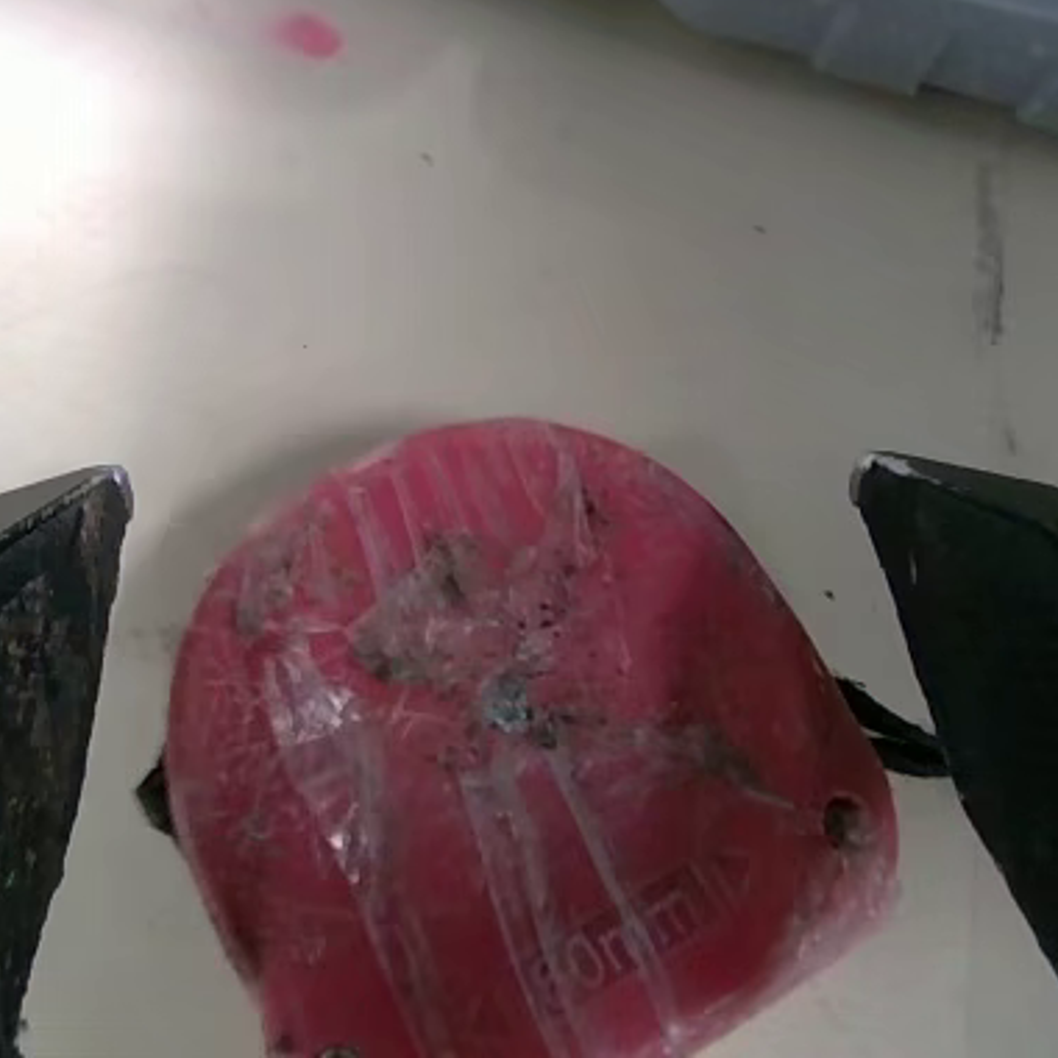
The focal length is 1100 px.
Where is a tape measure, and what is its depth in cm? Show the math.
Position in the image: (519, 739)
Edge pixels: (202, 892), (805, 637)
Size in the image = sqrt((805 - 202)^2 + (892 - 637)^2) = 655 px
Real size ≈ 5.3 cm
Distance = focal length * real size / size in the image = 1100 * 5.3 / 655 = 8.9 cm
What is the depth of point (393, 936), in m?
0.081
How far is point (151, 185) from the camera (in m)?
0.127
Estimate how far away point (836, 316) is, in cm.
12.0
